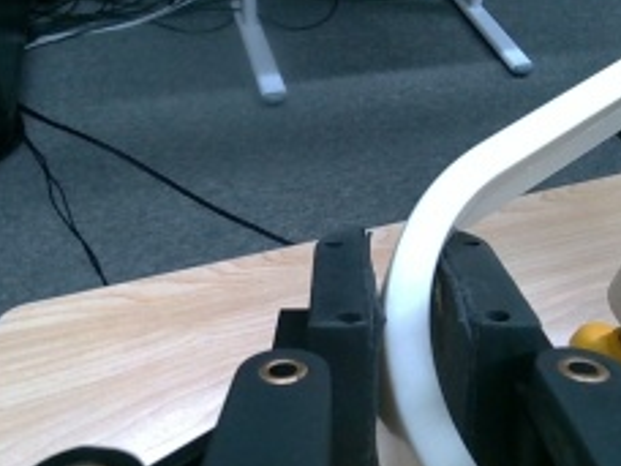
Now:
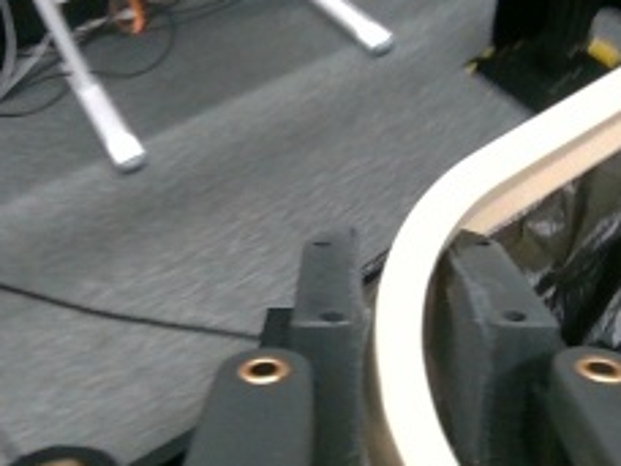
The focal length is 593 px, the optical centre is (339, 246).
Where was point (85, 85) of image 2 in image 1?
[250, 23]
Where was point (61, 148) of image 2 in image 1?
[213, 68]
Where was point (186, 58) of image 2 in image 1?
[341, 29]
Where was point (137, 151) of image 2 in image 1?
[280, 89]
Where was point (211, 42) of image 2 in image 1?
[366, 22]
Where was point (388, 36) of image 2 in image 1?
[528, 62]
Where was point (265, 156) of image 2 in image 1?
[393, 128]
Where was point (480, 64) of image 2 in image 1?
hidden
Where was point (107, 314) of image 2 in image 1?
[221, 212]
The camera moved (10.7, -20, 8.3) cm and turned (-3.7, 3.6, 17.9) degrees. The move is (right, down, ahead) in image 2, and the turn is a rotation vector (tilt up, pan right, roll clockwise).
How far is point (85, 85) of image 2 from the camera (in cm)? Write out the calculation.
In image 1: (250, 23)
Lens distortion: small
Corrected for the turn = (250, 23) rotated by (3.7, -3.6, -17.9) degrees = (136, 21)
Disparity in y = 21 - 85 = -64 px
Pixels from centre = 21 - 246 = -225 px
Depth = (focal length * move down - pixels from centre * move ahead) / disparity = (593 * (-20) - (-225) * 8.3) / (-64) = (-11860 - (-1867.5)) / (-64) = -9992.5 / (-64) = 156.1 cm
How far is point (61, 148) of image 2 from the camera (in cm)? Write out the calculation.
In image 1: (213, 68)
Lens distortion: small
Corrected for the turn = (213, 68) rotated by (3.7, -3.6, -17.9) degrees = (114, 78)
Disparity in y = 78 - 148 = -70 px
Pixels from centre = 78 - 246 = -168 px
Depth = (focal length * move down - pixels from centre * move ahead) / disparity = (593 * (-20) - (-168) * 8.3) / (-70) = (-11860 - (-1394.4)) / (-70) = -10465.6 / (-70) = 149.5 cm
